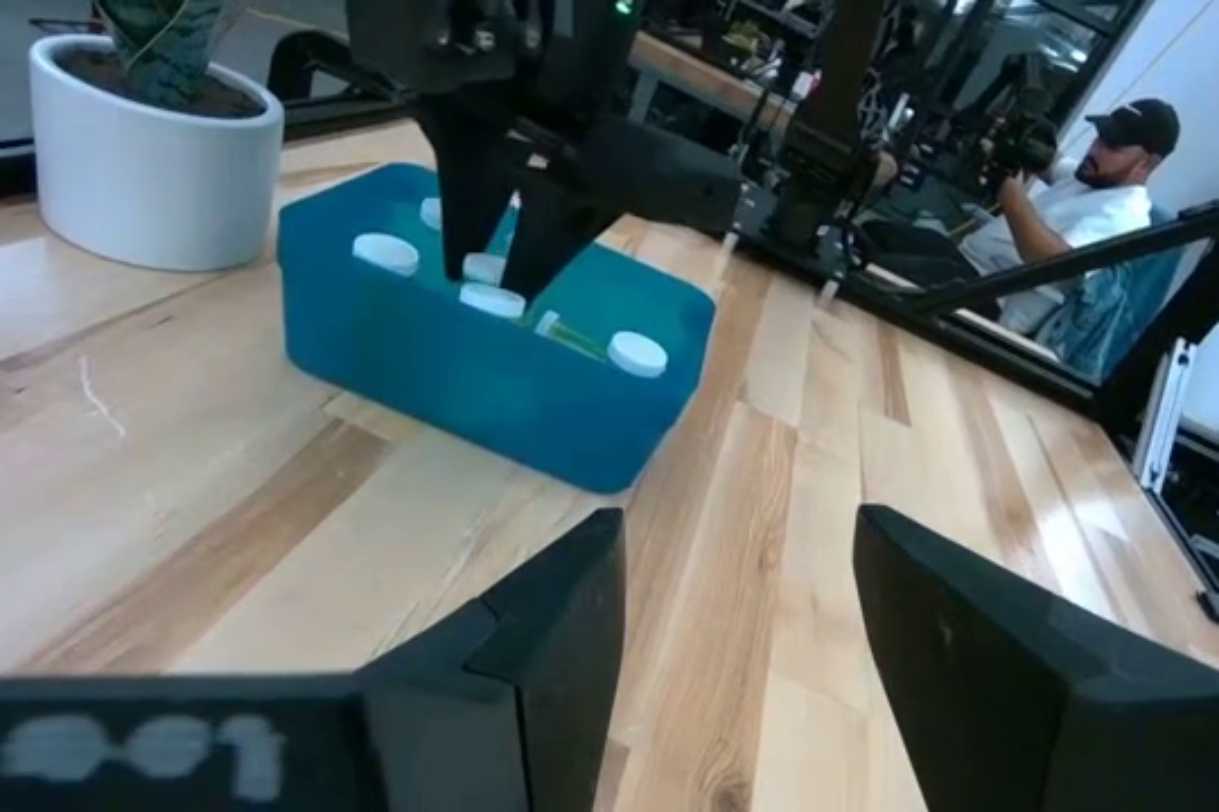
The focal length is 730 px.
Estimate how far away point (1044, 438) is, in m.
0.647
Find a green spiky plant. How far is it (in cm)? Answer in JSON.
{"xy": [168, 32], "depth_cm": 30.7}
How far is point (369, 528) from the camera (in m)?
0.274
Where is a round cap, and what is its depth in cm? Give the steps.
Location: (635, 350)
Endpoints: (608, 345), (664, 363)
Apparent span = √((664 - 608)² + (363 - 345)²) = 59 px
True span ≈ 2.6 cm
Depth = focal length · true span / apparent span = 730 · 2.6 / 59 = 32.2 cm
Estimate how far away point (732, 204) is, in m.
0.280
